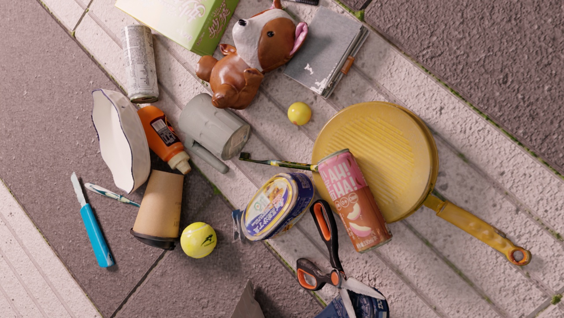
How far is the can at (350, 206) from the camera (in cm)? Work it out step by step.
Edges: (331, 153), (375, 248)
Actual size: about 15.4 cm
Size in pixels = sqrt((375 - 331)^2 + (248 - 153)^2) = 105 px
Focal length: about 400 px
Depth = focal length * actual size / size in pixels = 400 * 15.4 / 105 = 58.7 cm
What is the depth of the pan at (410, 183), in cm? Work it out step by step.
Edges: (334, 114), (522, 265)
Actual size: about 37.0 cm
Size in pixels = sqrt((522 - 334)^2 + (265 - 114)^2) = 241 px
Depth = focal length * actual size / size in pixels = 400 * 37.0 / 241 = 61.4 cm
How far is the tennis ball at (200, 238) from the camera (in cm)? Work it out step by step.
Edges: (180, 240), (217, 240)
Actual size: about 6.9 cm
Size in pixels = 217 - 180 = 37 px
Depth = focal length * actual size / size in pixels = 400 * 6.9 / 37 = 74.6 cm
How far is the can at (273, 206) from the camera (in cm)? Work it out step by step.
Edges: (246, 237), (307, 175)
Actual size: about 14.8 cm
Size in pixels = sqrt((307 - 246)^2 + (237 - 175)^2) = 87 px
Depth = focal length * actual size / size in pixels = 400 * 14.8 / 87 = 68.0 cm
